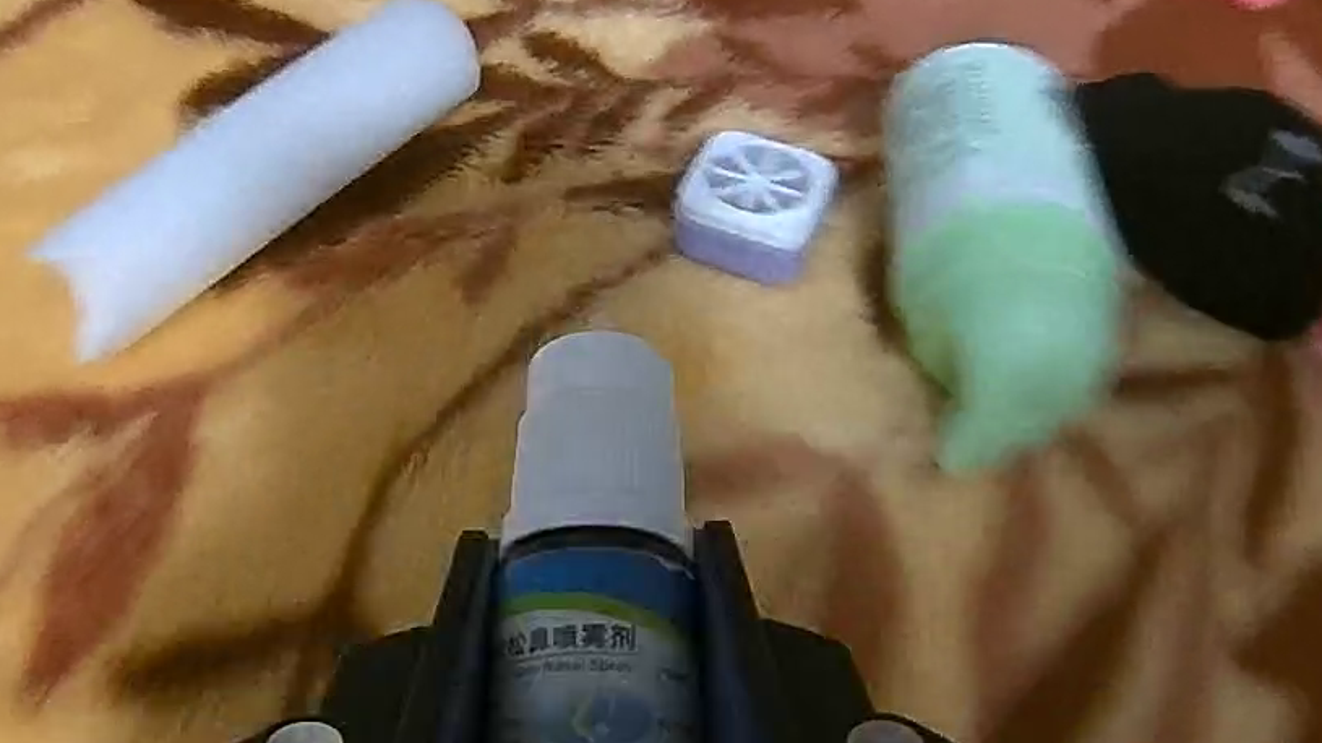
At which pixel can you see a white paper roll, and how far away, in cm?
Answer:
270,171, 21 cm
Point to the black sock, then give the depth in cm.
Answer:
1227,211, 19 cm
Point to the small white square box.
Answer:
756,203
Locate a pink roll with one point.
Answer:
I can't answer that: there isn't a pink roll in the photo.
